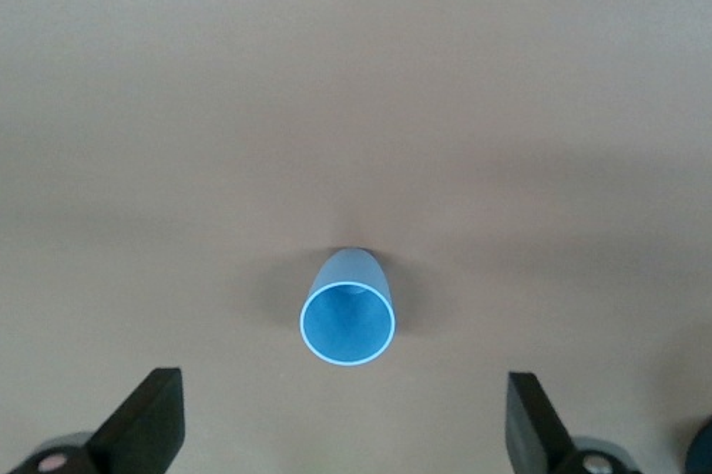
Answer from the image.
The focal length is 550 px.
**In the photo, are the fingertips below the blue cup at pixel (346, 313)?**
yes

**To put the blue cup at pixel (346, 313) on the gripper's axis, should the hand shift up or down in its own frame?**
down

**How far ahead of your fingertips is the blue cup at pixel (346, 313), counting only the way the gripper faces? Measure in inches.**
~14.3 in

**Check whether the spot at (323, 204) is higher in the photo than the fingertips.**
yes

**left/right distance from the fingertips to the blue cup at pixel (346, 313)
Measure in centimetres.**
2.5 cm to the left

